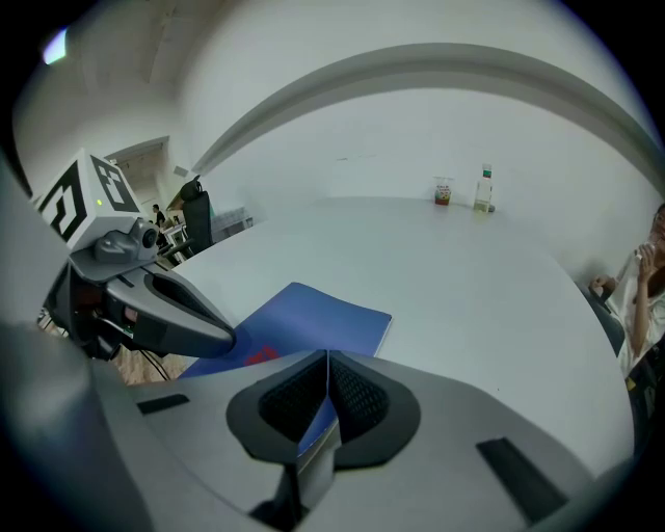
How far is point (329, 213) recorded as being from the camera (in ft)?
1.87

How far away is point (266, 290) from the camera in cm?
22.5

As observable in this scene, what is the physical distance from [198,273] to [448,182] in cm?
92.3

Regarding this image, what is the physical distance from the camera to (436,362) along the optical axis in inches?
4.43

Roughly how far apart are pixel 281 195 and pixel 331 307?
4.150 feet

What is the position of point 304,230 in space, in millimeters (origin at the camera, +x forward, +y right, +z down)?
(440, -72, -126)

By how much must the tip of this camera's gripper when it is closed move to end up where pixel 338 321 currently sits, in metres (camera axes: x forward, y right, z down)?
(0.059, 0.016, -0.002)

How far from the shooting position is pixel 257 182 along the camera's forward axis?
122.1 cm

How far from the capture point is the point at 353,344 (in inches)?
5.56

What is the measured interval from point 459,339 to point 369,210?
52.3cm

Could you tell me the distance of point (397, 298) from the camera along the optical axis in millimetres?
182

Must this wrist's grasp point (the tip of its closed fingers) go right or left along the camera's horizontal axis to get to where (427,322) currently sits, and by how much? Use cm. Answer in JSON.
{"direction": "right", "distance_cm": 10.9}

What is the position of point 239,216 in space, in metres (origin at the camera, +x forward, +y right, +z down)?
(1.486, -0.960, -0.611)

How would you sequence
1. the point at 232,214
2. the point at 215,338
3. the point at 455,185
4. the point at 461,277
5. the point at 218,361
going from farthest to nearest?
the point at 232,214 > the point at 455,185 > the point at 461,277 > the point at 218,361 > the point at 215,338

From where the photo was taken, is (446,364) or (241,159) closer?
(446,364)

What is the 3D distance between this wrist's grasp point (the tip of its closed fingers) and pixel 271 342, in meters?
0.07

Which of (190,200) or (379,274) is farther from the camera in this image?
(190,200)

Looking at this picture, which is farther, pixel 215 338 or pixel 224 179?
pixel 224 179

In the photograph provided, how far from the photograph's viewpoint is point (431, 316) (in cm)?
15.3

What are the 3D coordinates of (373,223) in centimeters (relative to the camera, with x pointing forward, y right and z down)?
(41.7, 12.0, -13.9)

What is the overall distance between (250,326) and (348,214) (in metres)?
0.47

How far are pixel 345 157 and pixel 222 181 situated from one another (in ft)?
5.08

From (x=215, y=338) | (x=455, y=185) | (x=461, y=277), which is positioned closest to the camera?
(x=215, y=338)

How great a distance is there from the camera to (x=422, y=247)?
0.28 m

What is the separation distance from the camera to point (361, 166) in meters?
0.77

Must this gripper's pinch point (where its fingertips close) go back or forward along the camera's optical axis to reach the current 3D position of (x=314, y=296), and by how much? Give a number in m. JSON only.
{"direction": "forward", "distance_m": 0.097}

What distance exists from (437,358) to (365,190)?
0.92 meters
